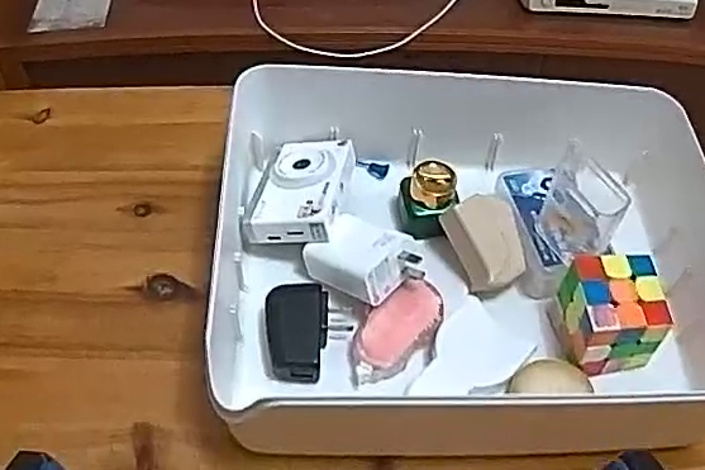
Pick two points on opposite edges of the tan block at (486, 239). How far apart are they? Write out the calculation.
Actual size ~ 6.1 cm
Edge pixels: (467, 197), (508, 286)
Size in pixels = sqrt((508 - 467)**2 + (286 - 197)**2) = 98 px
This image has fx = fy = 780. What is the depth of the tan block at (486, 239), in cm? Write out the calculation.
Depth = focal length * actual size / size in pixels = 780 * 6.1 / 98 = 48.6 cm
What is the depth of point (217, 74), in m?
1.158
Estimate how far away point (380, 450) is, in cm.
41.1
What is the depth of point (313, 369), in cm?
43.7
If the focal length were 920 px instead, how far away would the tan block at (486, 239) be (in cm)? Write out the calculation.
Depth = focal length * actual size / size in pixels = 920 * 6.1 / 98 = 57.3 cm
